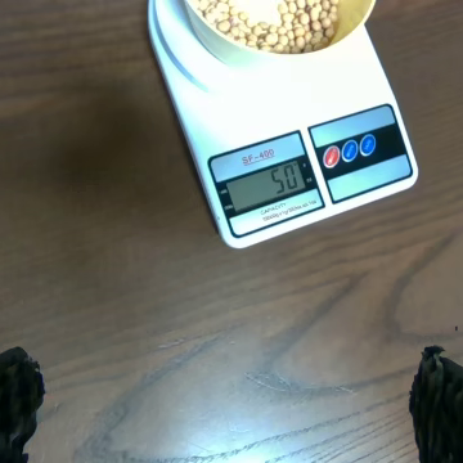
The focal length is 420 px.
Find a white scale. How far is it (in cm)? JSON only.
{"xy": [293, 122], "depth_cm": 28.2}
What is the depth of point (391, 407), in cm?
28.6
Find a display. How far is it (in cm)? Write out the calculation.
Position in the image: (270, 184)
Endpoints: (230, 197), (301, 174)
Size in the image = sqrt((301 - 230)^2 + (197 - 174)^2) = 75 px
Actual size ≈ 5.1 cm
Depth = focal length * actual size / size in the image = 420 * 5.1 / 75 = 28.6 cm
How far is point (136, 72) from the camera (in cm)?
29.4
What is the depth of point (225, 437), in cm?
26.5
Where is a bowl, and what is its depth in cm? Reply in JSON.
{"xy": [238, 55], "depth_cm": 23.5}
